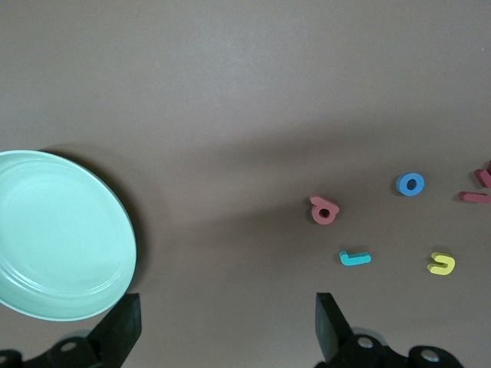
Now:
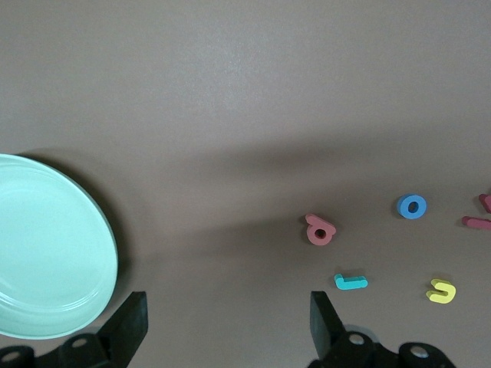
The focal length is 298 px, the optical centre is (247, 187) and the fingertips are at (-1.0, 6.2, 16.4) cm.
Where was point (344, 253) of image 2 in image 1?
[348, 231]
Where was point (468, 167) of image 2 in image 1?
[463, 144]
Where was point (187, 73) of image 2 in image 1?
[193, 67]
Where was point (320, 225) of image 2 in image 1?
[324, 205]
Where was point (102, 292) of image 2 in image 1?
[122, 276]
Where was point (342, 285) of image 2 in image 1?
[347, 261]
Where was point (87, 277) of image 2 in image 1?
[108, 263]
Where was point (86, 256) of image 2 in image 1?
[106, 244]
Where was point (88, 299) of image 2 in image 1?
[110, 283]
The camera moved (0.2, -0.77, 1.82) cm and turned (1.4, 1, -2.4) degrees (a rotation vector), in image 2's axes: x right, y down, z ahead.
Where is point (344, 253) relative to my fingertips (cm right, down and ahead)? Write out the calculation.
Same point in image 1: (348, 231)
Lens distortion: small
With the camera's turn undone = (348, 231) rotated by (-1.4, -1, 2.4) degrees = (341, 242)
Shift in y = 242 − 253 = -11 px
Pixels from centre = 242 − 187 = 55 px
Depth = (focal length × move down − pixels from centre × move ahead) ÷ shift = (298 × (-0.77) − 55 × 1.82) ÷ (-11) = (-229.46 − 100.1) ÷ (-11) = -329.56 ÷ (-11) = 30.0 cm
Right of the camera = (x − centre x) × depth ÷ focal length = (344 − 247) × 30.0 ÷ 298 = 9.8 cm
Down from the camera = (y − centre y) × depth ÷ focal length = (253 − 187) × 30.0 ÷ 298 = 6.6 cm
From the fingertips = (right, down, depth) − fingertips = (9.8, 6.6, 30.0) − (-1.0, 6.2, 16.4) = (10.8, 0.4, 13.6) cm
Between the fingers? no
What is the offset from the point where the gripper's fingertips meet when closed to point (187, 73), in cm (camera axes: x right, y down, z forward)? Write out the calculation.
Same point in image 1: (193, 67)
Lens distortion: small
With the camera's turn undone = (193, 67) rotated by (-1.4, -1, 2.4) degrees = (193, 73)
Shift in x = 193 − 187 = 6 px, too small to triangulate
Depth ≈ 26.5 cm
Right of the camera = (x − centre x) × depth ÷ focal length = (187 − 247) × 26.5 ÷ 298 = -5.3 cm
Down from the camera = (y − centre y) × depth ÷ focal length = (73 − 187) × 26.5 ÷ 298 = -10.1 cm
From the fingertips = (right, down, depth) − fingertips = (-5.3, -10.1, 26.5) − (-1.0, 6.2, 16.4) = (-4.3, -16.3, 10.1) cm
Between the fingers? no
